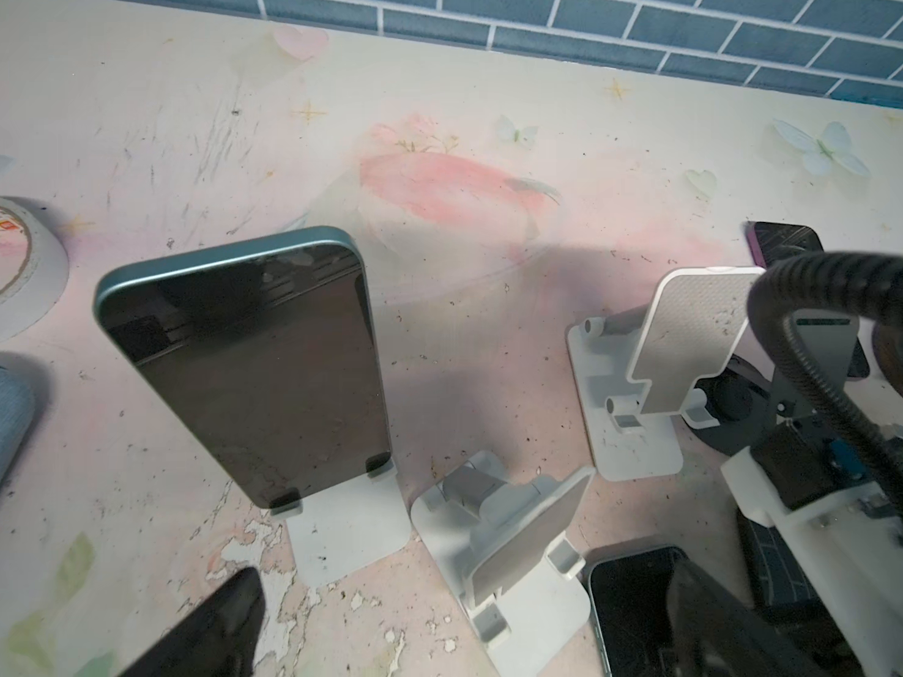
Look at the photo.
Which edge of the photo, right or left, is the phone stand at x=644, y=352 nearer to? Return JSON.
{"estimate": "right"}
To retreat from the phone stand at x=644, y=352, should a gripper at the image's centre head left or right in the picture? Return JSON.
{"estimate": "left"}
